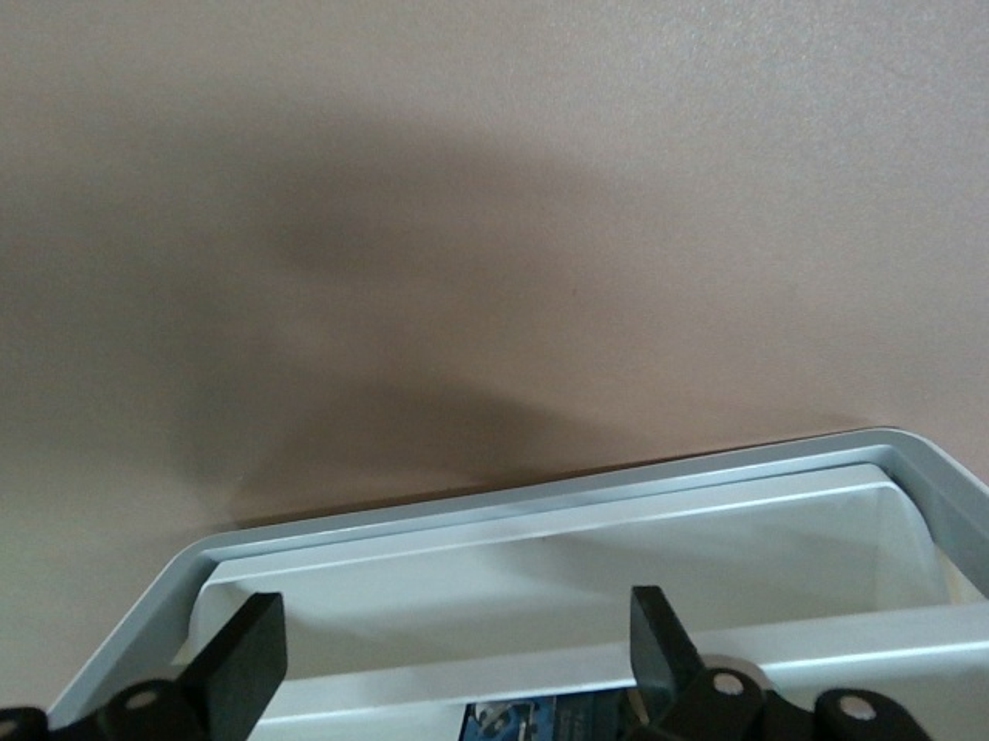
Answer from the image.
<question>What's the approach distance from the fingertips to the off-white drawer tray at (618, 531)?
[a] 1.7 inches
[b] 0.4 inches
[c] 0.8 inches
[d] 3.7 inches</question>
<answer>a</answer>
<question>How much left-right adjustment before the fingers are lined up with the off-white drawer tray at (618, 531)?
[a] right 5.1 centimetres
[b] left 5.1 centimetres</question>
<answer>a</answer>
